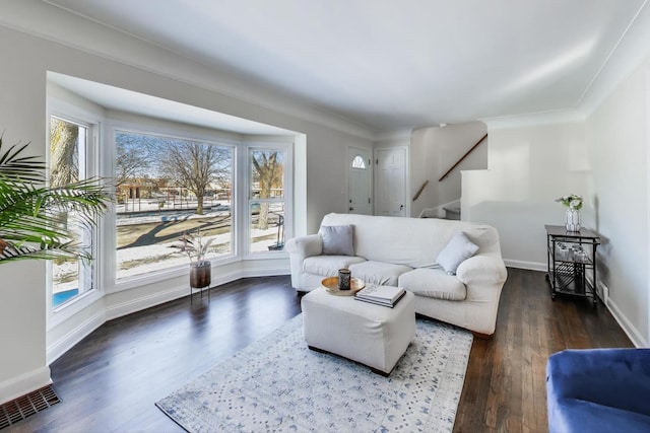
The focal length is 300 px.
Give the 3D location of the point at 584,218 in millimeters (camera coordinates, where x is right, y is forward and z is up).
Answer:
(3622, 4219, -28)

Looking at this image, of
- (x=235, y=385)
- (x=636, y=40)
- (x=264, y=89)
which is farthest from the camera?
(x=264, y=89)

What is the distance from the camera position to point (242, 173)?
4.28 meters

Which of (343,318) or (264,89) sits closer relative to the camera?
(343,318)

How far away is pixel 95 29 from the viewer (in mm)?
2189

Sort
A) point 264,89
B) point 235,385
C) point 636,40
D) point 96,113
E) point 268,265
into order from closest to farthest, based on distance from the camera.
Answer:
point 235,385 < point 636,40 < point 96,113 < point 264,89 < point 268,265

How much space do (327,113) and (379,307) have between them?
132 inches

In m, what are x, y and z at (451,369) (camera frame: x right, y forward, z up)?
(0.87, 2.08, -1.06)

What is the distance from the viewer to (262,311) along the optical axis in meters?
3.12

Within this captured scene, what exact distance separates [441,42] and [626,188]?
2104mm

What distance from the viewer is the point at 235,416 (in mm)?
1658

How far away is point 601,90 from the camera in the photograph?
10.9 feet

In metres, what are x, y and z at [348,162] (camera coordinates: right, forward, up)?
(0.42, 5.31, 0.95)

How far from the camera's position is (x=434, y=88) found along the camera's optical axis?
353 cm

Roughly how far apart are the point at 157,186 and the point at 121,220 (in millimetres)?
536

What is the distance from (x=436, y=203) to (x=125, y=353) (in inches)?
240

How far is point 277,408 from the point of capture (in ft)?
5.64

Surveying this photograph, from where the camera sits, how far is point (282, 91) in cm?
363

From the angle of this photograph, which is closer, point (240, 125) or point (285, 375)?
point (285, 375)

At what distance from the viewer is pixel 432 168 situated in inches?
263

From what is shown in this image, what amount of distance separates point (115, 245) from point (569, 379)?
12.1 ft

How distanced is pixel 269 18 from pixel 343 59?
86 cm

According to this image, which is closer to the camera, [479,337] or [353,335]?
[353,335]
